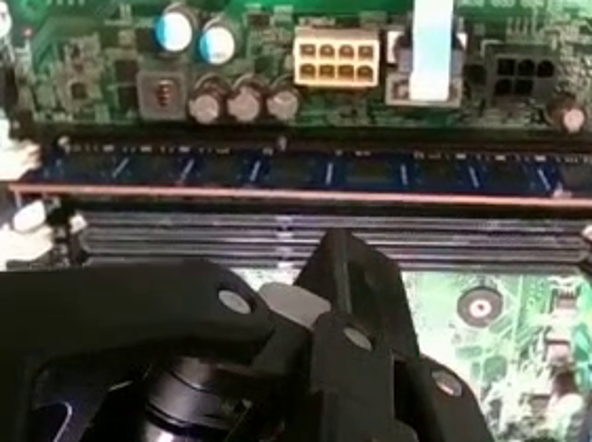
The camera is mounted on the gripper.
Which one is more distant from the lens: the spot at (302, 154) or the spot at (569, 358)? The spot at (569, 358)
How far off is the white end latch at (7, 163) from the spot at (510, 26)? Give it in cm. 11.9 centimetres
Straight-line distance, the spot at (510, 236) to the spot at (569, 358)? Give it in cm. 4.6 centimetres
